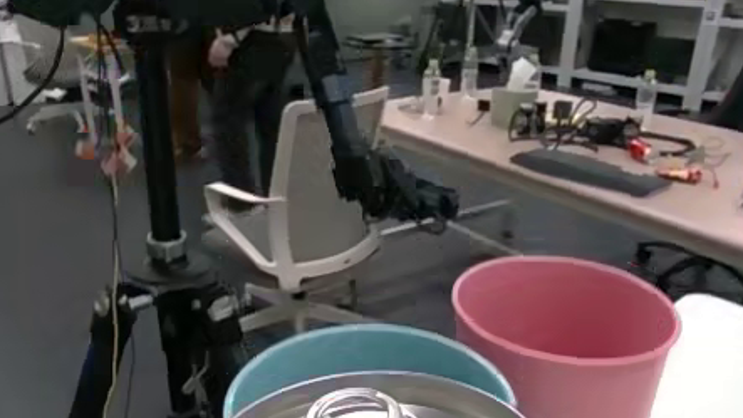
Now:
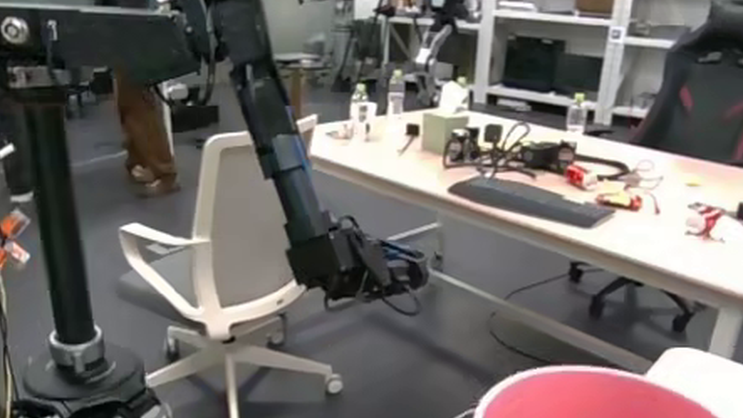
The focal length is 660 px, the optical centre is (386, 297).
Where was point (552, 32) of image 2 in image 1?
[642, 14]
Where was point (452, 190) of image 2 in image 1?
[513, 160]
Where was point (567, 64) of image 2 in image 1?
[657, 47]
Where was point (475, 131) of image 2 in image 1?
[542, 106]
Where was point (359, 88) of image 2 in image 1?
[432, 63]
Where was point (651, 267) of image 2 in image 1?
[697, 234]
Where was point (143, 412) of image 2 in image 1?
[215, 298]
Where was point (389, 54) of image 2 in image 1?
[474, 37]
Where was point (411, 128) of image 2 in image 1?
[482, 104]
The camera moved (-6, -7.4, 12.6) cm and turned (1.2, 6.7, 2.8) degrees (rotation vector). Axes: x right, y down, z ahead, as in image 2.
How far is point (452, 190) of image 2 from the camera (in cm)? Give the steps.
Same point in image 1: (513, 160)
Lens distortion: small
Corrected for the turn = (513, 160) rotated by (-1.2, -6.7, -2.8) degrees = (428, 172)
Disparity in x = 428 − 452 = -24 px
Pixels from centre = 428 − 386 = 42 px
Depth = (focal length × move right − pixels from centre × move ahead) ÷ disparity = (660 × (-6) − 42 × 12.6) ÷ (-24) = (-3960 − 529.2) ÷ (-24) = -4489.2 ÷ (-24) = 187.0 cm
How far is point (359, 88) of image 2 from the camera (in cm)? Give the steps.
Same point in image 1: (432, 63)
Lens distortion: small
Corrected for the turn = (432, 63) rotated by (-1.2, -6.7, -2.8) degrees = (344, 78)
Disparity in x = 344 − 359 = -15 px
Pixels from centre = 344 − 386 = -42 px
Depth = (focal length × move right − pixels from centre × move ahead) ÷ disparity = (660 × (-6) − (-42) × 12.6) ÷ (-15) = (-3960 − (-529.2)) ÷ (-15) = -3430.8 ÷ (-15) = 228.7 cm
